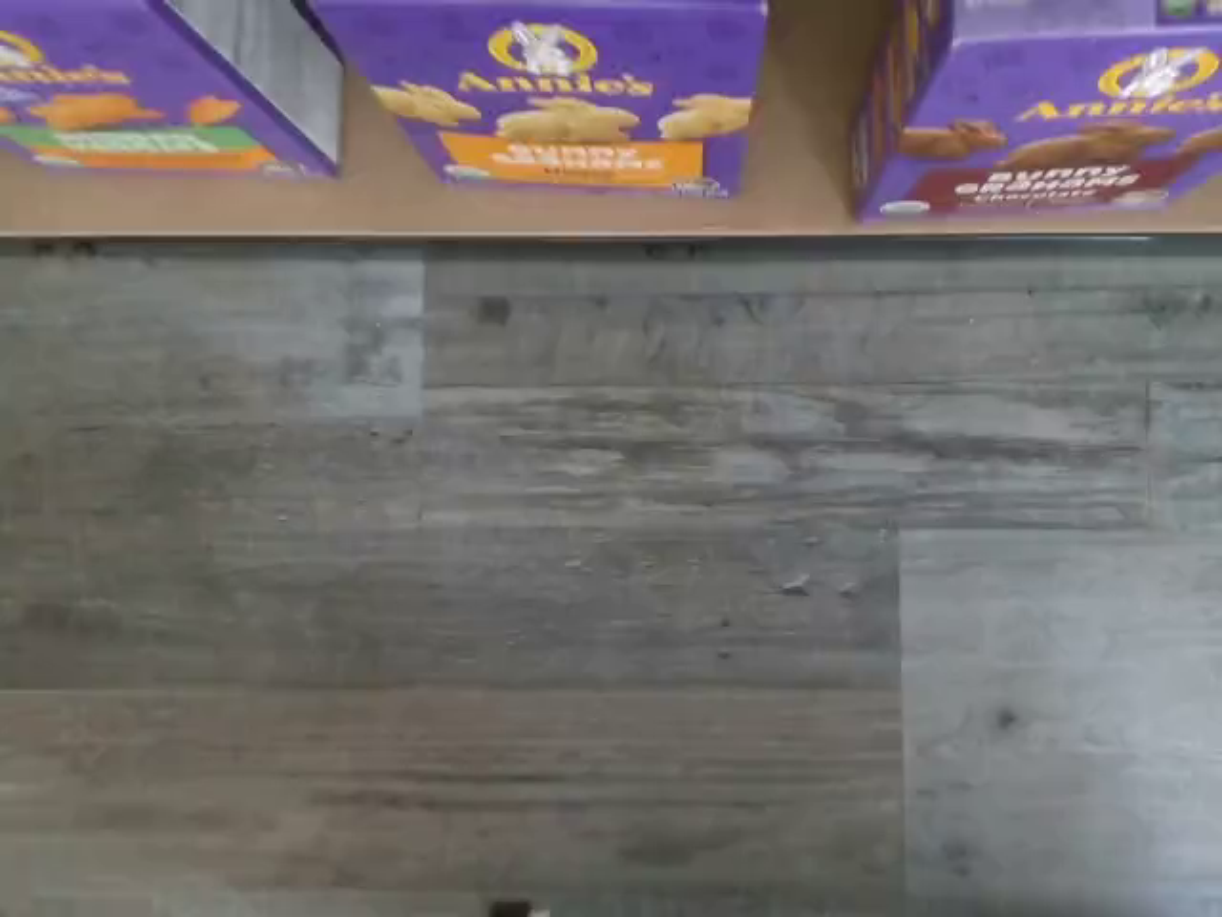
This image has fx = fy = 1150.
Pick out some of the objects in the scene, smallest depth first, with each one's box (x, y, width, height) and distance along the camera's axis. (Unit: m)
purple snack box: [853, 0, 369, 220]; 0.384 m
purple snack box: [311, 0, 457, 197]; 0.403 m
purple snack box: [0, 0, 342, 178]; 0.419 m

